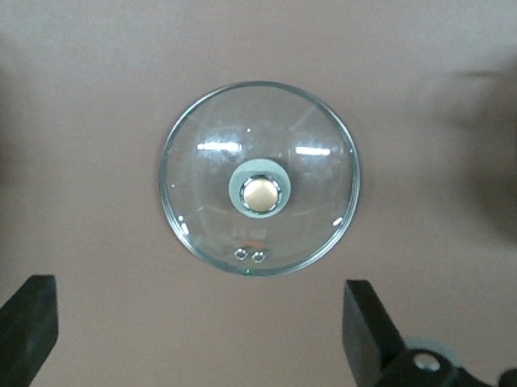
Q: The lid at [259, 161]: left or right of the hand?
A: For the lid at [259, 161], it's right.
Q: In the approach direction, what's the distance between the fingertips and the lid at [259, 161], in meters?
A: 0.403 meters.
